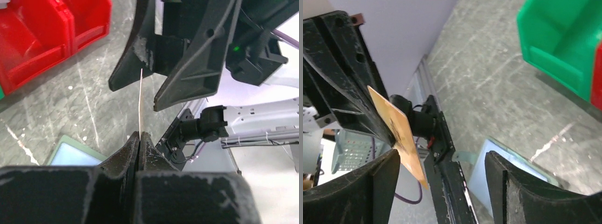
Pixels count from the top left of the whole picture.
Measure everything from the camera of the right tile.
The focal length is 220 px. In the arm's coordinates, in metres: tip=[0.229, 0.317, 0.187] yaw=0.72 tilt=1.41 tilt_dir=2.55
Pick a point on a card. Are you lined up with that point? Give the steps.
Card: pixel (400, 134)
Where the gripper would land, going straight down: (581, 174)
Gap right in the picture ≈ -0.020 m
Gap up in the picture ≈ 0.012 m
Picture right, in the arm's axes = (cos(yaw), sin(yaw)) = (cos(0.72), sin(0.72)) = (0.752, 0.659)
Picture up, in the arm's axes = (-sin(yaw), cos(yaw)) = (-0.659, 0.752)
Move = gap right × picture right + gap up × picture up = -0.020 × (0.752, 0.659) + 0.012 × (-0.659, 0.752) = (-0.023, -0.004) m
Goal = tip + move = (0.229, 0.317) + (-0.023, -0.004) = (0.206, 0.313) m
Length of the move = √((-0.023)² + (-0.004)²) = 0.023 m
Lined up (within 0.02 m)? 0.023 ≥ 0.02, so no
